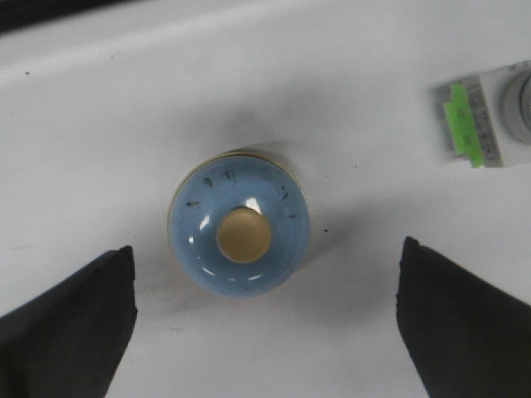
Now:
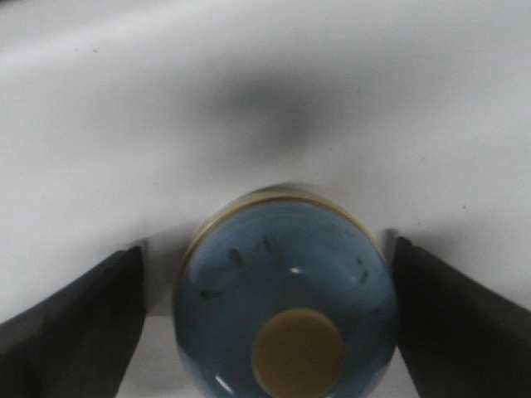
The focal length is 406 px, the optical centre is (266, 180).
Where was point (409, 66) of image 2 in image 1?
[322, 75]
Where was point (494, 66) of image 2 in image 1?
[378, 76]
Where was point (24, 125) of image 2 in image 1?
[62, 107]
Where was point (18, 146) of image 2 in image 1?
[58, 120]
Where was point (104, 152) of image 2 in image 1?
[116, 126]
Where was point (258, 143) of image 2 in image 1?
[222, 122]
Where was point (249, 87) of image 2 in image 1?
[216, 85]
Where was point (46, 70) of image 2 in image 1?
[78, 70]
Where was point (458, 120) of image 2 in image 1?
[354, 111]
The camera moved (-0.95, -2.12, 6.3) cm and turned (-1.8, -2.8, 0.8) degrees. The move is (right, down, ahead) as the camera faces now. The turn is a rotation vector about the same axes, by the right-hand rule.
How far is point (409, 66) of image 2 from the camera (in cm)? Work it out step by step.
Match in image 1: (322, 75)
Lens distortion: small
Without the rotation = (322, 75) rotated by (1.8, 2.8, -0.8) degrees = (341, 59)
Disparity in x = 341 - 409 = -68 px
Pixels from centre = 341 - 266 = 75 px
Depth = (focal length * move right - pixels from centre * move ahead) / disparity = (406 * (-0.95) - 75 * 6.3) / (-68) = (-385.7 - 472.5) / (-68) = -858.2 / (-68) = 12.6 cm
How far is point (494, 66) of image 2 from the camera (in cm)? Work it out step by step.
Match in image 1: (378, 76)
Lens distortion: small
Without the rotation = (378, 76) rotated by (1.8, 2.8, -0.8) degrees = (399, 59)
Disparity in x = 399 - 494 = -95 px
Pixels from centre = 399 - 266 = 133 px
Depth = (focal length * move right - pixels from centre * move ahead) / disparity = (406 * (-0.95) - 133 * 6.3) / (-95) = (-385.7 - 837.9) / (-95) = -1223.6 / (-95) = 12.9 cm
